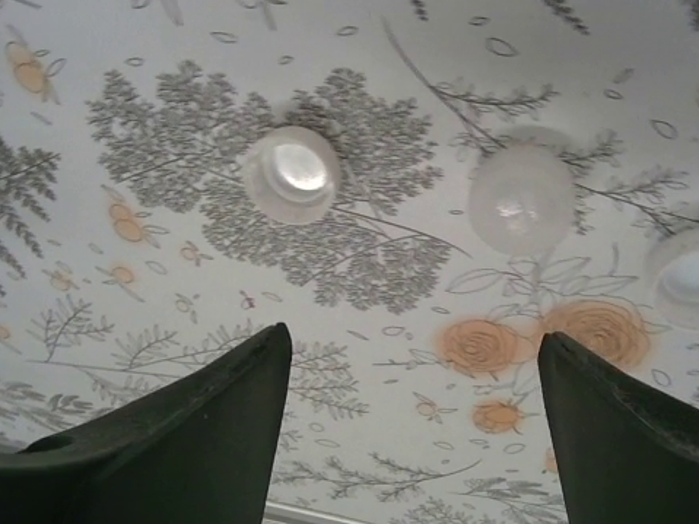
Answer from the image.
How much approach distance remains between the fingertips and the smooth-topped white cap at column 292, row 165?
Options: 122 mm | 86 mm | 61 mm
61 mm
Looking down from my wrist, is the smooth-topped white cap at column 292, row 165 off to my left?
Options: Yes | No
Yes
